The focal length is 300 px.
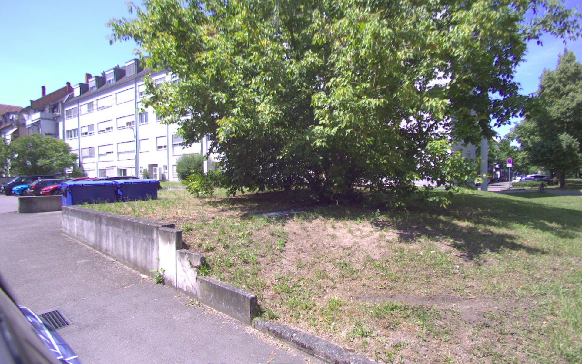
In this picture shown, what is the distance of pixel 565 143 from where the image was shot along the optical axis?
90.1 feet

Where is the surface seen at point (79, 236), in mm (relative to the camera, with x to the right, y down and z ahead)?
(-4691, 1227, 6845)

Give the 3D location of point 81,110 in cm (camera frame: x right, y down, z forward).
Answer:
(-2984, -993, 4411)

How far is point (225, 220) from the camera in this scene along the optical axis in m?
5.18

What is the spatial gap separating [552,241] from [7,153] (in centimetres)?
5185

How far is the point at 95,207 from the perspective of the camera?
7556 mm

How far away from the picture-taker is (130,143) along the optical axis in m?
36.3

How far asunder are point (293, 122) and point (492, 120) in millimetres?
4311

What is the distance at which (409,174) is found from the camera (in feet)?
19.2

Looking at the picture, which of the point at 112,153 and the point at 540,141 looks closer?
the point at 540,141

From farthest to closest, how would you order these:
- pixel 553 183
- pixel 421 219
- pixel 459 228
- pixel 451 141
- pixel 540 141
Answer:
pixel 553 183, pixel 540 141, pixel 451 141, pixel 421 219, pixel 459 228

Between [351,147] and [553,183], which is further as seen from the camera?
[553,183]

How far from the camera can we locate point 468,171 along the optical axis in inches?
205

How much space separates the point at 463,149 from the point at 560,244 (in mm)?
2077

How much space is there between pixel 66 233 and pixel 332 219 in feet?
22.3

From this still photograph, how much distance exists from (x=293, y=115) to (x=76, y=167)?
49.8m

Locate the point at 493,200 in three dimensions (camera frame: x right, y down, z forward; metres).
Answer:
(5.37, 0.50, 7.85)

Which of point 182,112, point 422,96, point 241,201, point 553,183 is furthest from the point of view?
point 553,183

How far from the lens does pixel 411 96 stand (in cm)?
395

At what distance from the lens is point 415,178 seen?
18.7 feet

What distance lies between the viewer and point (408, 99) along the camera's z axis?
4.14 metres

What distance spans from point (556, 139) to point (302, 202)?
32.1m

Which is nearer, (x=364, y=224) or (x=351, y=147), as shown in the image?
(x=364, y=224)
